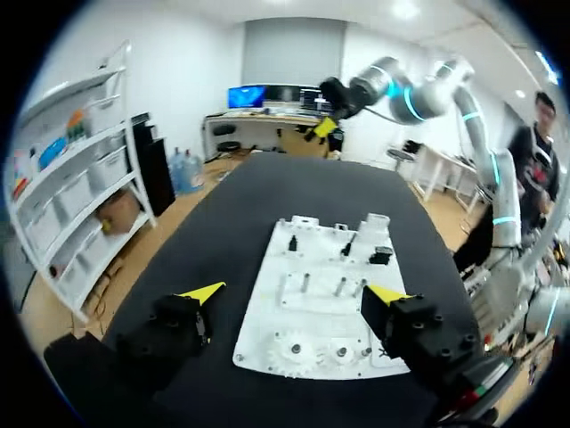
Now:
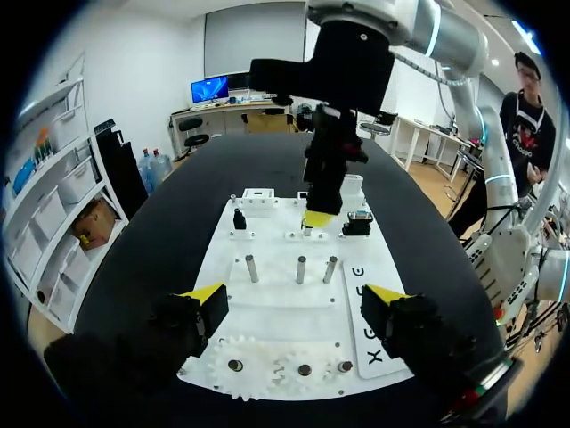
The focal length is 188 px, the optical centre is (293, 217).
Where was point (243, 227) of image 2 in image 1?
[294, 249]
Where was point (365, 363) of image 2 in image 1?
[376, 356]
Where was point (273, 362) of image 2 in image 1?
[317, 350]
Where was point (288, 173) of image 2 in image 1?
[326, 203]
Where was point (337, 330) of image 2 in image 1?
[360, 331]
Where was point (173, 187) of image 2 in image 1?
[222, 200]
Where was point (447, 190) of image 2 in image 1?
[462, 223]
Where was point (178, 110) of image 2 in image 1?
[212, 113]
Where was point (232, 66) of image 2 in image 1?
[269, 77]
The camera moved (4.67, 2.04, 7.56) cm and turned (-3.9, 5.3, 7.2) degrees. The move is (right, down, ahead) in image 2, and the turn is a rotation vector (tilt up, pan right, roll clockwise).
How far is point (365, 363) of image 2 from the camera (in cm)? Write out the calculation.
In image 1: (376, 356)
Lens distortion: too large to triangulate
Estimated depth ≈ 12.9 cm
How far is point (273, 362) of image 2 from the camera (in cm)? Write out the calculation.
In image 1: (317, 350)
Lens distortion: too large to triangulate
Estimated depth ≈ 12.7 cm
